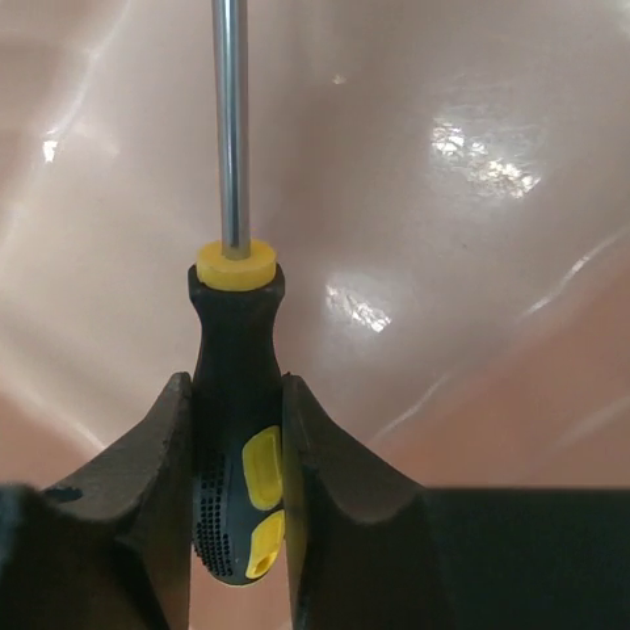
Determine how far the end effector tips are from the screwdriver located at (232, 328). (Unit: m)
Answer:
0.029 metres
